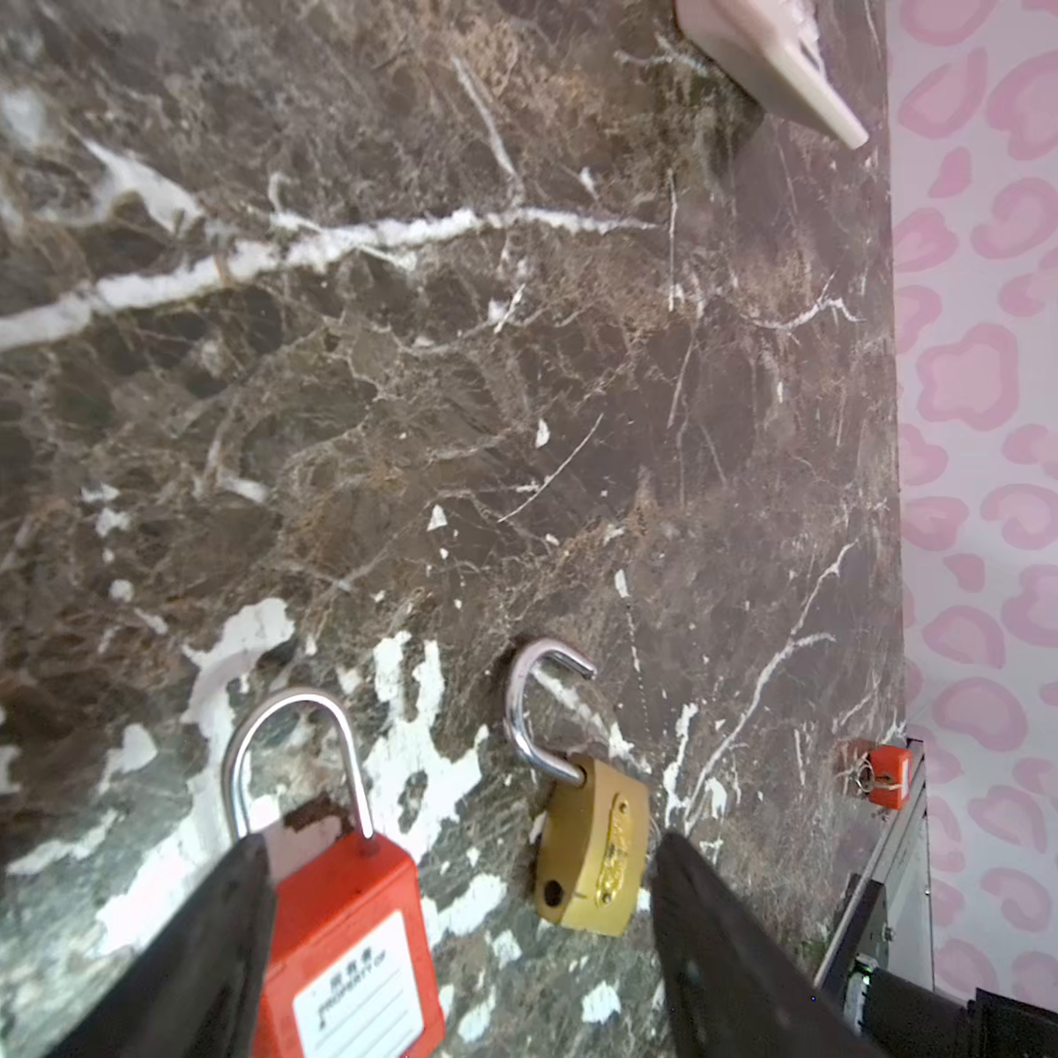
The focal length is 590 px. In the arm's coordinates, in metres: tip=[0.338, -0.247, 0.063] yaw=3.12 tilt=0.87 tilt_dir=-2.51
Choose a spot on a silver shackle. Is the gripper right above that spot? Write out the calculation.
Silver shackle: pixel (295, 696)
Spot straight below the gripper: (285, 774)
Error right in the image ≈ -0.003 m
Error up in the image ≈ 0.020 m
Image right, in the arm's axes = (cos(yaw), sin(yaw)) = (cos(3.12), sin(3.12)) = (-1.000, 0.022)
Image up, in the arm's axes = (-sin(yaw), cos(yaw)) = (-0.022, -1.000)
Move = error right × image right + error up × image up = -0.003 × (-1.000, 0.022) + 0.020 × (-0.022, -1.000) = (0.003, -0.020) m
New position = tip + move = (0.338, -0.247) + (0.003, -0.020) = (0.341, -0.267) m
Length of the move = √(0.003² + (-0.020)²) = 0.02022 m
Lined up (within 0.02 m)? 0.02022 ≥ 0.02, so no
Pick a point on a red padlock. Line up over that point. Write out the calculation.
Red padlock: pixel (348, 979)
Spot straight below the gripper: (285, 774)
Error right in the image ≈ 0.005 m
Error up in the image ≈ -0.035 m
Image right, in the arm's axes = (cos(yaw), sin(yaw)) = (cos(3.12), sin(3.12)) = (-1.000, 0.022)
Image up, in the arm's axes = (-sin(yaw), cos(yaw)) = (-0.022, -1.000)
Move = error right × image right + error up × image up = 0.005 × (-1.000, 0.022) + (-0.035) × (-0.022, -1.000) = (-0.004, 0.035) m
New position = tip + move = (0.338, -0.247) + (-0.004, 0.035) = (0.334, -0.212) m
Length of the move = √((-0.004)² + 0.035²) = 0.035 m
Lined up already (within 0.02 m)? 0.035 ≥ 0.02, so no
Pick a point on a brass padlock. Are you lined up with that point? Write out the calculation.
Brass padlock: pixel (589, 875)
Spot straight below the gripper: (285, 774)
Error right in the image ≈ 0.094 m
Error up in the image ≈ -0.048 m
Image right, in the arm's axes = (cos(yaw), sin(yaw)) = (cos(3.12), sin(3.12)) = (-1.000, 0.022)
Image up, in the arm's axes = (-sin(yaw), cos(yaw)) = (-0.022, -1.000)
Move = error right × image right + error up × image up = 0.094 × (-1.000, 0.022) + (-0.048) × (-0.022, -1.000) = (-0.093, 0.050) m
New position = tip + move = (0.338, -0.247) + (-0.093, 0.050) = (0.245, -0.197) m
Length of the move = √((-0.093)² + 0.050²) = 0.106 m
Lined up (within 0.02 m)? 0.106 ≥ 0.02, so no
